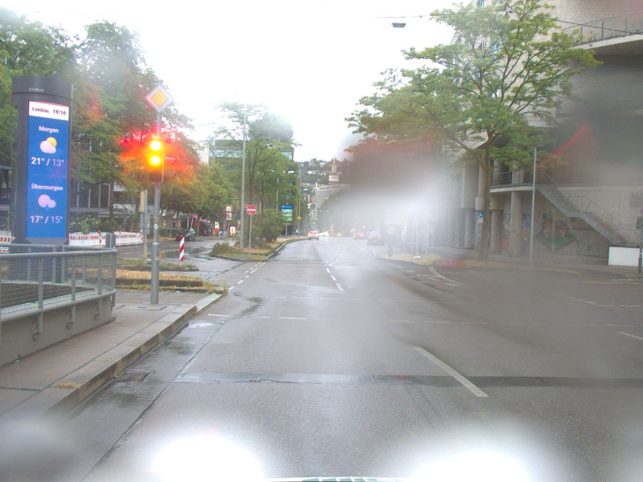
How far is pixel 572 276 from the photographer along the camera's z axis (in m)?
28.8

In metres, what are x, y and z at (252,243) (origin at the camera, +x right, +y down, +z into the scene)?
(-5.10, 0.18, 48.26)

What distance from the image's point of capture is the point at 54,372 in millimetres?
6544

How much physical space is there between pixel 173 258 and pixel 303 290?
10511 millimetres

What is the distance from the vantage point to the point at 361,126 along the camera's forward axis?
46020 mm

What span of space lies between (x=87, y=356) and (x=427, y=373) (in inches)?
155

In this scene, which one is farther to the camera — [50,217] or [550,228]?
[550,228]

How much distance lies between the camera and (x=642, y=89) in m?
41.7

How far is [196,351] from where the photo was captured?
8784mm

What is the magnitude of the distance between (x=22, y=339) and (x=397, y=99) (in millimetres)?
26158

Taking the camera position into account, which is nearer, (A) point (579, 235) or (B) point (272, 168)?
(A) point (579, 235)

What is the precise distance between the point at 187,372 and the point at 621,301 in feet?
45.7

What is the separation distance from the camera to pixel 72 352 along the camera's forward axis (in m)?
7.68

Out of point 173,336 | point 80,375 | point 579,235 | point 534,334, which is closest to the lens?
point 80,375

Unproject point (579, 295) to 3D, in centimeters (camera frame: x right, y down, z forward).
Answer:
(757, 153, 1905)

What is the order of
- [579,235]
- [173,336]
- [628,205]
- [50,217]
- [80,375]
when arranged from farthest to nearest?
[579,235] → [628,205] → [50,217] → [173,336] → [80,375]

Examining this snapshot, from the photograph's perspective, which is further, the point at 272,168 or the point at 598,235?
the point at 272,168

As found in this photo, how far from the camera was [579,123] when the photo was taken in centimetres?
4231

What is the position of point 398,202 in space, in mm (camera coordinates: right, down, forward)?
(4961, -2377, 41852)

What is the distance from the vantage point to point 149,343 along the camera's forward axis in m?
8.57

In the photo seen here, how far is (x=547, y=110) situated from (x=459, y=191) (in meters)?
25.6

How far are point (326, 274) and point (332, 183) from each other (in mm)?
16076

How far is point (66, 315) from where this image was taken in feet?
26.9
